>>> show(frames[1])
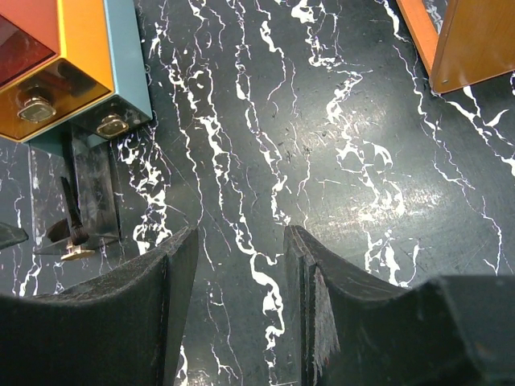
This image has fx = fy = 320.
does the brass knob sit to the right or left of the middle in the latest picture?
left
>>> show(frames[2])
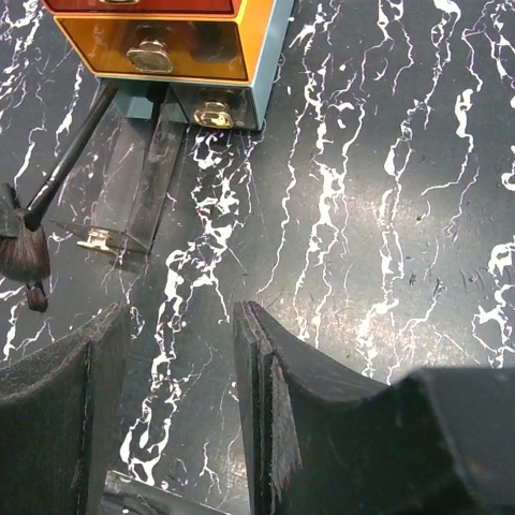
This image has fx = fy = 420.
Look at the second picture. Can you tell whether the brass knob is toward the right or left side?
left
